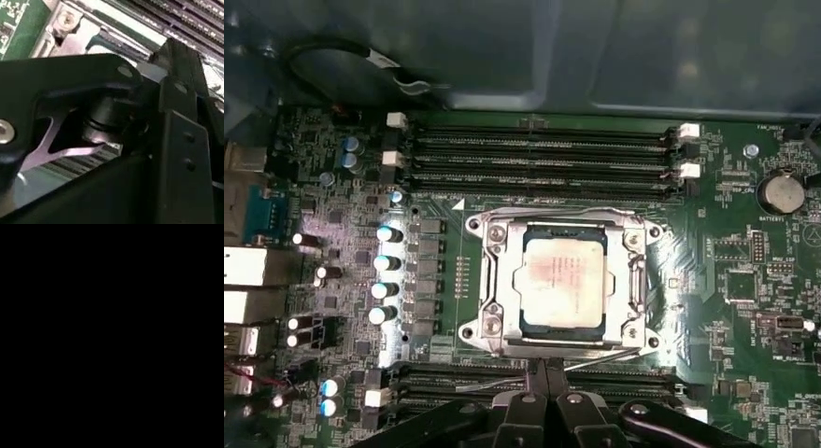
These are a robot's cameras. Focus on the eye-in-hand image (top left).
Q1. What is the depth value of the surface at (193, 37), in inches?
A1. 6.8 in

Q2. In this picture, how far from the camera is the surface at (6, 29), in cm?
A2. 18.6 cm

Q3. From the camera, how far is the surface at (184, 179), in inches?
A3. 3.1 in

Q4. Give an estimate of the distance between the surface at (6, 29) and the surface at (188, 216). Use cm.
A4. 14.6 cm

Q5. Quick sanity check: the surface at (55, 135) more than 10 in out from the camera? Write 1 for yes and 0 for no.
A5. 0

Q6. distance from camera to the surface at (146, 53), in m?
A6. 0.179 m

